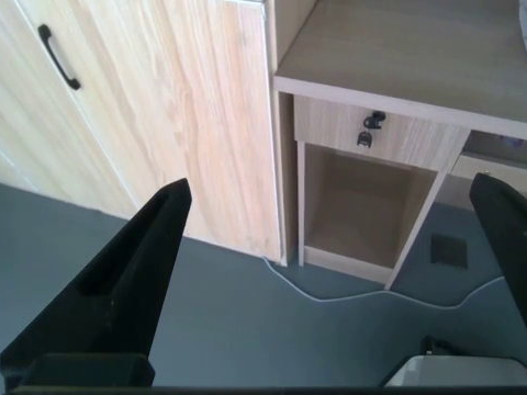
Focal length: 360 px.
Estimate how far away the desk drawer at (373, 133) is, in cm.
63.6
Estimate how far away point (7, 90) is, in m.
0.82
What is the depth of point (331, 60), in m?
0.64
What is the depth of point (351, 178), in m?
1.23
